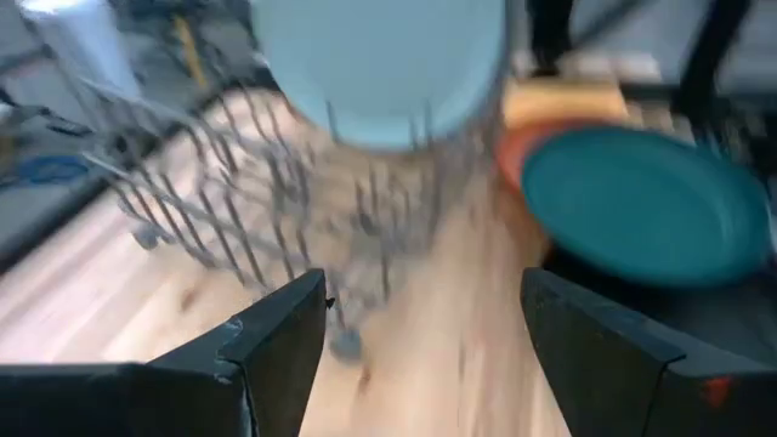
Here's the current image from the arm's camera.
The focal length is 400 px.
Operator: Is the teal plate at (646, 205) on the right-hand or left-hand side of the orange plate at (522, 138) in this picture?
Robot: right
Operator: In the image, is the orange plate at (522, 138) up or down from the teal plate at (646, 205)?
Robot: up
